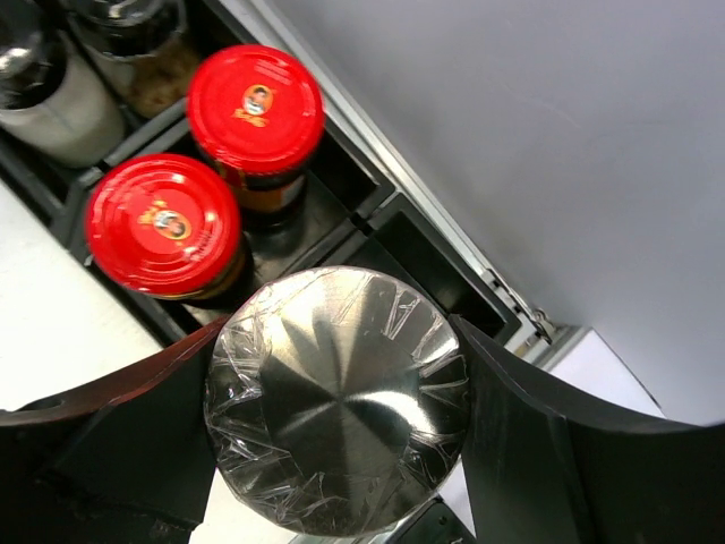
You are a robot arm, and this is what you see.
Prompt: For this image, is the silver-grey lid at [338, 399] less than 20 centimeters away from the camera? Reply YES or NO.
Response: YES.

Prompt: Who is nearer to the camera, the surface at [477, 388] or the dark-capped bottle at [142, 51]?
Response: The surface at [477, 388] sits closer.

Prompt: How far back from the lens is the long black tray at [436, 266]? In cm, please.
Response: 30 centimeters or so.

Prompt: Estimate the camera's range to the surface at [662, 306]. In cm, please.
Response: About 30 centimeters.

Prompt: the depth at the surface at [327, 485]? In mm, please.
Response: The depth is 107 millimeters.

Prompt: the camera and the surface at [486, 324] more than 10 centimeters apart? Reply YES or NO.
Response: YES.

